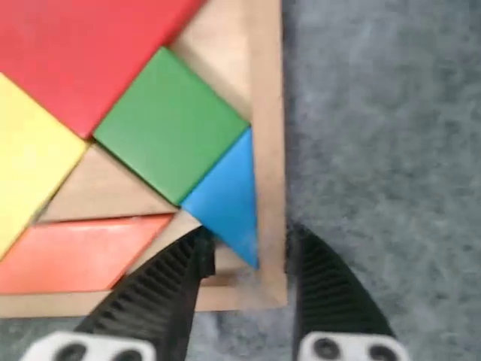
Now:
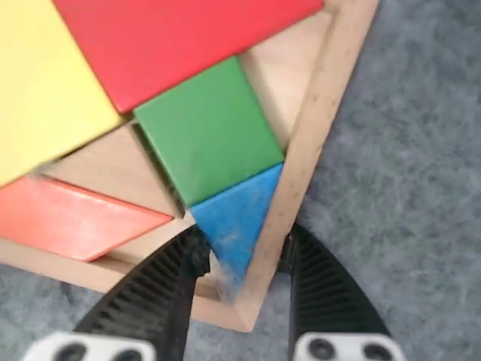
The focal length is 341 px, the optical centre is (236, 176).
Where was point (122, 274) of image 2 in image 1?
hidden
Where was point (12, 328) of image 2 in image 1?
out of view
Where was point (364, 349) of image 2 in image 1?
on the gripper
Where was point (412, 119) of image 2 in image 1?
[444, 190]
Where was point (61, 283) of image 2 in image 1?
hidden
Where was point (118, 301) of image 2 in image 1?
on the gripper
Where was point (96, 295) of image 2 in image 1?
hidden
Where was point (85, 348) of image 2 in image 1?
on the gripper
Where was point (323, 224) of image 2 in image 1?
hidden
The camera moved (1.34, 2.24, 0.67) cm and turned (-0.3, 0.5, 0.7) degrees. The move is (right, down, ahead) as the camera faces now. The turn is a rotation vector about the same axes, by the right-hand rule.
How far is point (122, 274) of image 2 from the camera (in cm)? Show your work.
Match in image 1: hidden, so can't triangulate
Depth by eye ≈ 12.5 cm
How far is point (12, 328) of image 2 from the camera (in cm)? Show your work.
Match in image 1: out of view, so can't triangulate
Depth by eye ≈ 14.0 cm
